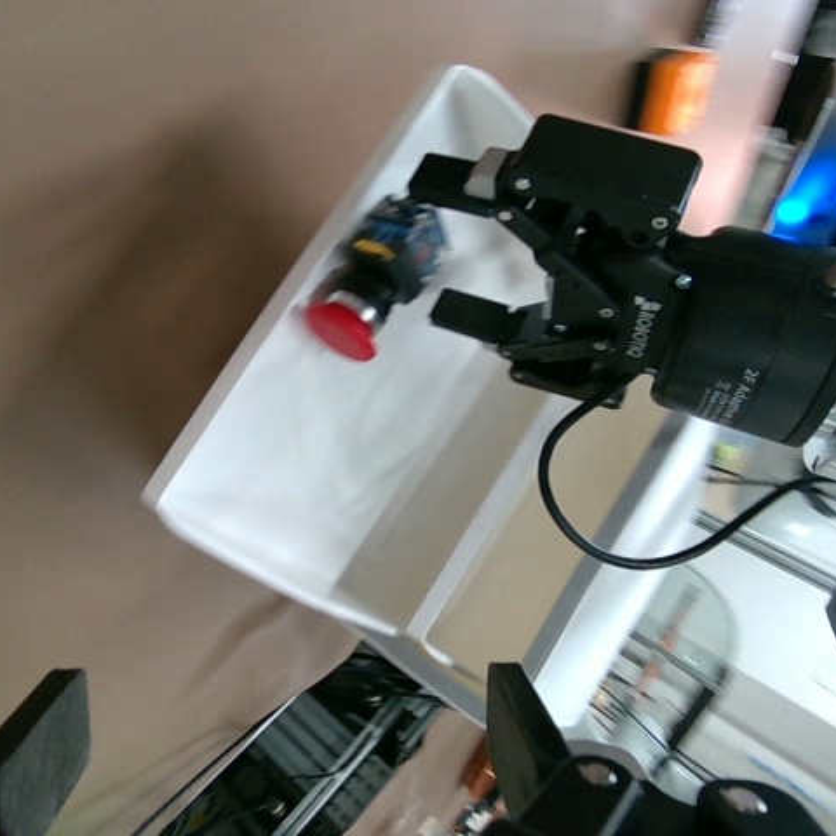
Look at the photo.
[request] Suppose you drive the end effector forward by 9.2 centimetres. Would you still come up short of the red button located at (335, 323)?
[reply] Yes.
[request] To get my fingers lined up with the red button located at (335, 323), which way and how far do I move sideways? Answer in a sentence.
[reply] Seen from the wrist camera, the red button located at (335, 323) is offset from the fingertips by 1.0 centimetres right.
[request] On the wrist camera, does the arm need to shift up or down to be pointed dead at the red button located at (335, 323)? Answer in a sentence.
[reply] The gripper, to aim squarely at the red button located at (335, 323), must move in the image up.
